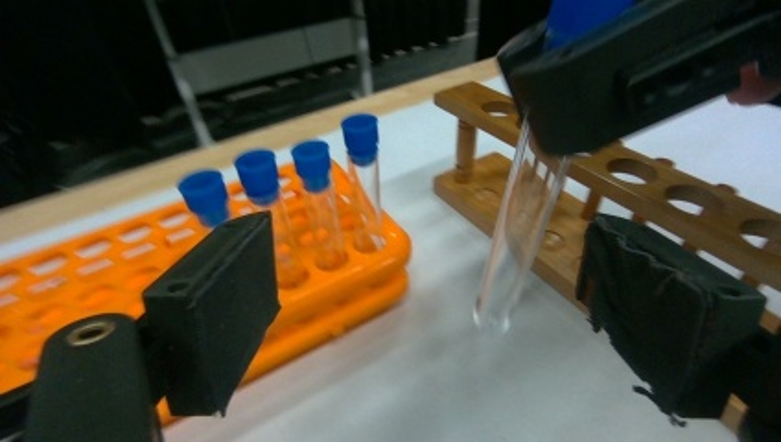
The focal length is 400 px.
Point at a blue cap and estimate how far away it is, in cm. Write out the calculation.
Location: (360, 124)
Edges: (358, 114), (363, 164)
Span in pixels = √((363 - 358)² + (164 - 114)²) = 50 px
Real span ≈ 2.2 cm
Distance from the camera = focal length × real span / span in pixels = 400 × 2.2 / 50 = 17.6 cm
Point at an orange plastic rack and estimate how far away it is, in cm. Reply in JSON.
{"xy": [81, 279], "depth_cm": 21.2}
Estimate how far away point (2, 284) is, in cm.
22.0
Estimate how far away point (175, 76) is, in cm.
146.4
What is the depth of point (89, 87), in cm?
138.7
